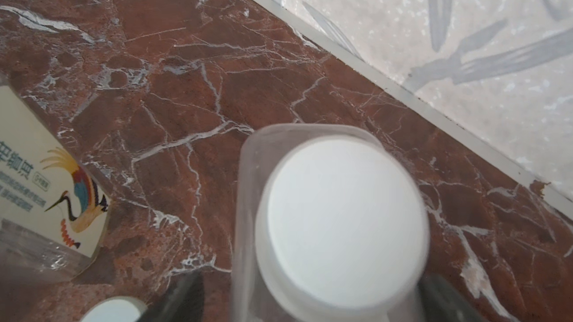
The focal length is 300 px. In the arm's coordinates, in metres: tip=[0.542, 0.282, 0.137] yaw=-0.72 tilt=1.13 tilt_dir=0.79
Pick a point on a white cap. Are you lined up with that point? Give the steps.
White cap: pixel (341, 221)
Where the gripper would land if lowered vertically: (310, 287)
Offset right in the image ~ 0.002 m
Offset up in the image ~ 0.006 m
Image right, in the arm's axes = (cos(yaw), sin(yaw)) = (cos(-0.72), sin(-0.72)) = (0.752, -0.659)
Image up, in the arm's axes = (-sin(yaw), cos(yaw)) = (0.659, 0.752)
Move = offset right * image right + offset up * image up = 0.002 * (0.752, -0.659) + 0.006 * (0.659, 0.752) = (0.005, 0.003) m
Goal = tip + move = (0.542, 0.282) + (0.005, 0.003) = (0.547, 0.285) m
Distance to move = sqrt(0.005**2 + 0.003**2) = 0.006 m
Lined up (within 0.02 m)? 0.006 < 0.02, so yes
